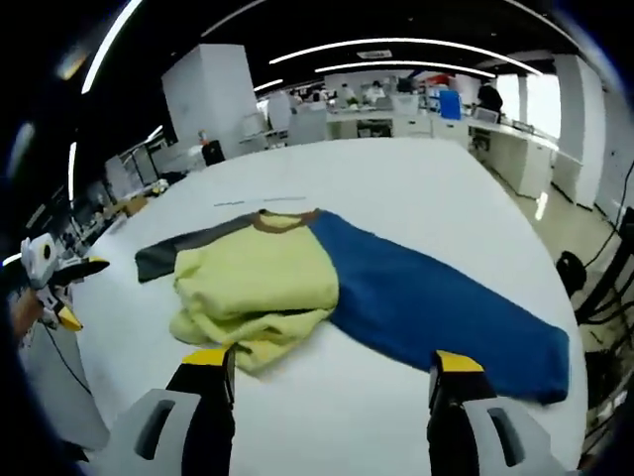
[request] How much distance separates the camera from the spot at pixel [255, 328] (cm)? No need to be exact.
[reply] 17 cm
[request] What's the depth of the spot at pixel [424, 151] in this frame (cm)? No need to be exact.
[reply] 60 cm
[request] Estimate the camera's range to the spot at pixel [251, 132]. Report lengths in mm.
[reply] 2192 mm
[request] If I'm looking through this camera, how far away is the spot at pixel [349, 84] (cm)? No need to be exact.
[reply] 476 cm
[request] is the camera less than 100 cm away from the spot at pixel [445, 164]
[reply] Yep
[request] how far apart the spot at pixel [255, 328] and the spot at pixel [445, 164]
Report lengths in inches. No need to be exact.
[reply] 24 in
